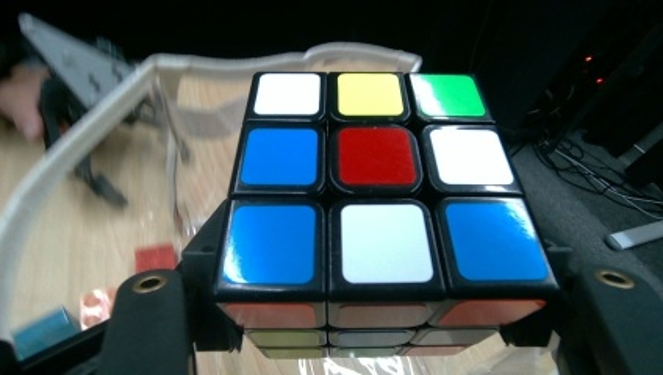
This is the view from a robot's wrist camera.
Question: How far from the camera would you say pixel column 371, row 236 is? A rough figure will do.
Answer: ~7 cm

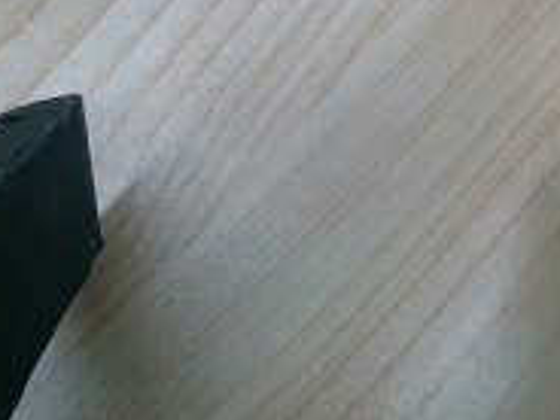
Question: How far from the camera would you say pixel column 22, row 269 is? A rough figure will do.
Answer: ~7 cm

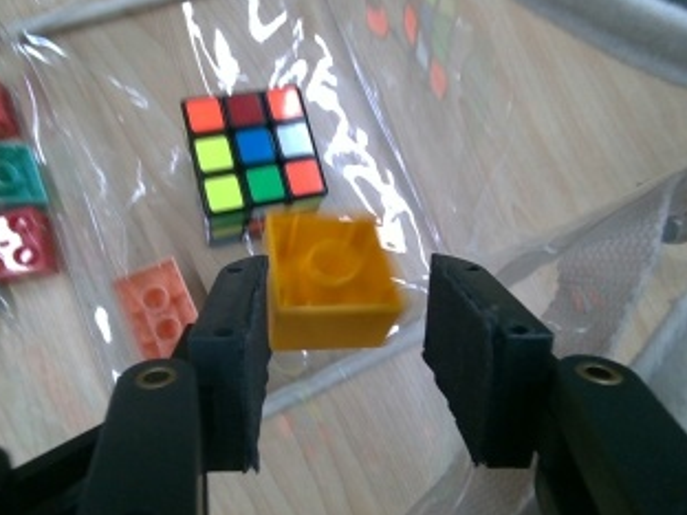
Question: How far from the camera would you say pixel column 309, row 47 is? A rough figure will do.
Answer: ~29 cm

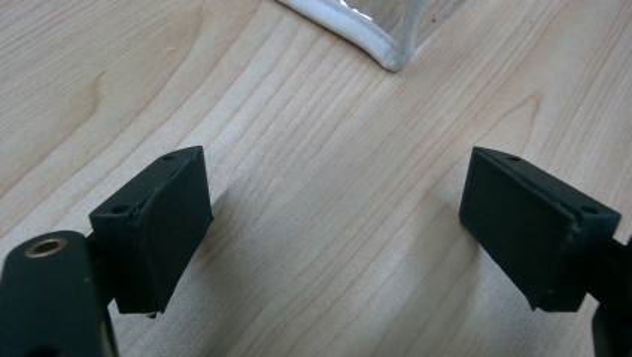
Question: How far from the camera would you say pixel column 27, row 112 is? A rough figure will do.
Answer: ~11 cm

